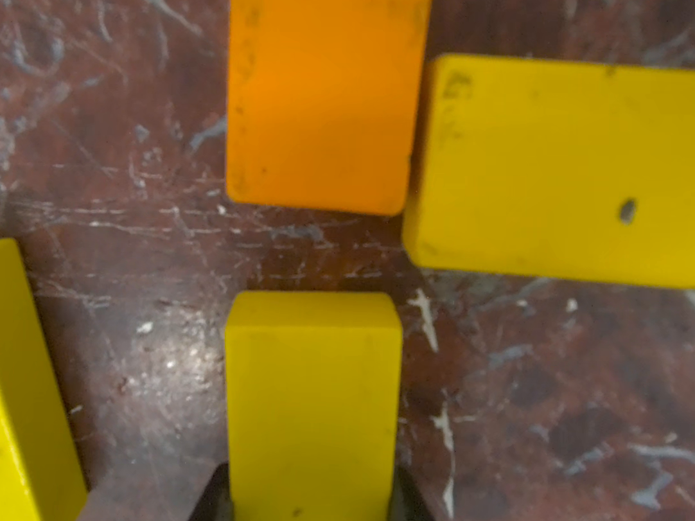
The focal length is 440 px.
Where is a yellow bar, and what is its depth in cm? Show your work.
Position in the image: (315, 349)
Endpoints: (230, 454), (393, 454)
Size in the image = 393 − 230 = 163 px
True size ≈ 2.9 cm
Depth = focal length × true size / size in the image = 440 × 2.9 / 163 = 7.8 cm
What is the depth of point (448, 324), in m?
0.09
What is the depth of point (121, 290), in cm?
9.0
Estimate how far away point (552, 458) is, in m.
0.09
